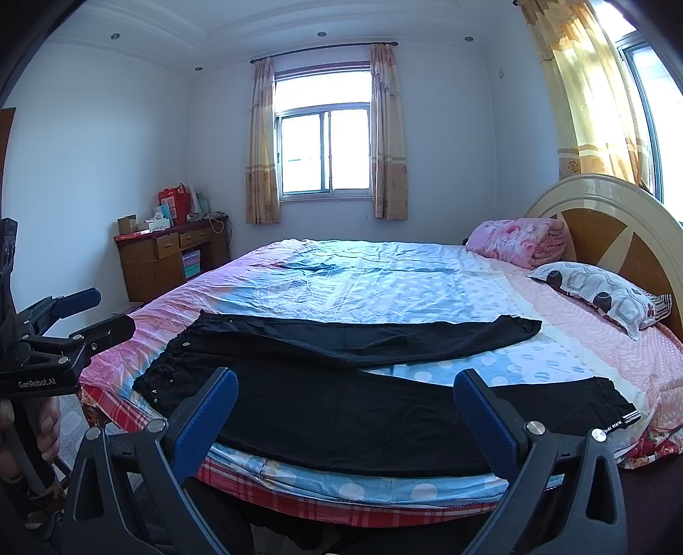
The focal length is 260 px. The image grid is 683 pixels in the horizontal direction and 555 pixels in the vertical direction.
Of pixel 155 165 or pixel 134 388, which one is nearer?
pixel 134 388

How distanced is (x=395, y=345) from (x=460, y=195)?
225.5 cm

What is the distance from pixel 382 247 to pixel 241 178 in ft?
6.271

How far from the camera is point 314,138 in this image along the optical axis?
7.760 ft

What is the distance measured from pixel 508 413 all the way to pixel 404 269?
3.372ft

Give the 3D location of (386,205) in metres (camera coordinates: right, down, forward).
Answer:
(0.389, -0.805, 2.277)

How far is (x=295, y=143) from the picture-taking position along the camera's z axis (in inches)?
94.88

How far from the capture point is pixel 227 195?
100.91 inches

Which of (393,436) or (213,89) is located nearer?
(393,436)

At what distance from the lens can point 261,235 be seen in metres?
2.666

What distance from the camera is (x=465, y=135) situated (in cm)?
202.5

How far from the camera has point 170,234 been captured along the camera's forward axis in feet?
5.858

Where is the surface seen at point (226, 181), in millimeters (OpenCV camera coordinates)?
(-1307, -1246, 2514)

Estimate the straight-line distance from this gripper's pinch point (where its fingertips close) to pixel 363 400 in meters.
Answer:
0.291

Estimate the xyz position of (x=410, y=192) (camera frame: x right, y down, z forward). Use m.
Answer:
(0.632, -0.965, 2.320)

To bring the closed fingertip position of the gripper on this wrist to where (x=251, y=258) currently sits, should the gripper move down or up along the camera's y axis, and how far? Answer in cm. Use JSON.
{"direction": "up", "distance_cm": 21.7}

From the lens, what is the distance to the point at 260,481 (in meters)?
0.271

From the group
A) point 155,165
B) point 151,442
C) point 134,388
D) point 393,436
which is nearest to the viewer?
point 151,442

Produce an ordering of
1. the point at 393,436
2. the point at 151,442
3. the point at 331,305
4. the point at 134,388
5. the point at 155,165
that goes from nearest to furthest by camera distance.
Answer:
the point at 151,442, the point at 393,436, the point at 134,388, the point at 331,305, the point at 155,165

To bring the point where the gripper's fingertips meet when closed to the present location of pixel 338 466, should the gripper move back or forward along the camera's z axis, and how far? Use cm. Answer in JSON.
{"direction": "forward", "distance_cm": 15.4}

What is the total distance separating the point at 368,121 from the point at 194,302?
7.760 feet

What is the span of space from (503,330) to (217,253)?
2647mm

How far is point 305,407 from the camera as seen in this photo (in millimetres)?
378

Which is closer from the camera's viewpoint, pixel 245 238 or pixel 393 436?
pixel 393 436

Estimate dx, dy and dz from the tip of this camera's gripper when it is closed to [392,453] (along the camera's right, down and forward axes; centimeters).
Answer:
(6.3, 17.1, 16.2)

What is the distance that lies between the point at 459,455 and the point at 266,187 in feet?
8.728

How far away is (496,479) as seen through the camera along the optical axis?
0.721 feet
